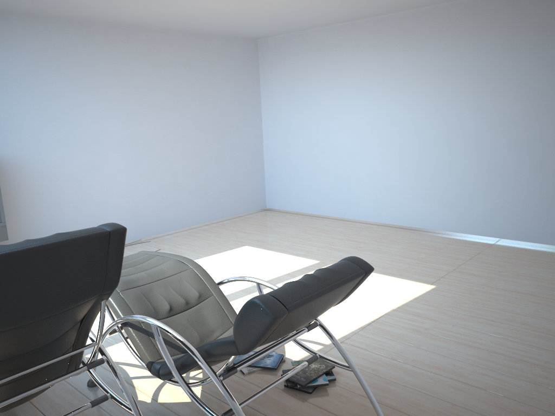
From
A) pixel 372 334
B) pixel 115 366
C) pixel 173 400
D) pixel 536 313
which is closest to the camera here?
pixel 115 366

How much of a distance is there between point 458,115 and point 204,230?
12.9 feet

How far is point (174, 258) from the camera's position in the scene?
11.2 feet

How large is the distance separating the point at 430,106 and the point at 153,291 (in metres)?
4.67

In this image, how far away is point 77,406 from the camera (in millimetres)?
2906

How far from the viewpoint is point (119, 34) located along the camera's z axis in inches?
246

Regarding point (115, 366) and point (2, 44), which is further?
point (2, 44)

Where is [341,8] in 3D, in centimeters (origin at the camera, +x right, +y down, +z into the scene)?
(79, -248, 597)

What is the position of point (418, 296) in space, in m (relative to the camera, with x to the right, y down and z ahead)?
(1.28, 0.80, 4.37)

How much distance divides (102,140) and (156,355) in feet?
13.9

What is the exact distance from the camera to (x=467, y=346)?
3.42m

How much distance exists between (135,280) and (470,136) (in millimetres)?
4636

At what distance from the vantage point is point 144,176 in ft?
22.1

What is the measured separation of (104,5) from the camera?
525 cm

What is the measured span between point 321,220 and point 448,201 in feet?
6.66

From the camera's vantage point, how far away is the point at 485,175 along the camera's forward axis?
5.96 m

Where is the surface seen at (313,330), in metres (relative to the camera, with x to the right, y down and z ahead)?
(0.28, 0.96, 3.77)

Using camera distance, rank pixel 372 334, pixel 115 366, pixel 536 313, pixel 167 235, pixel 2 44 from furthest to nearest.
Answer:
pixel 167 235, pixel 2 44, pixel 536 313, pixel 372 334, pixel 115 366

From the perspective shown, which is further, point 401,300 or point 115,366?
point 401,300

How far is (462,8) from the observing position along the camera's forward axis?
19.1ft

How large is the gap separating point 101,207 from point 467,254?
4.59 metres

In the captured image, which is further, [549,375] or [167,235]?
[167,235]

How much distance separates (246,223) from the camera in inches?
300
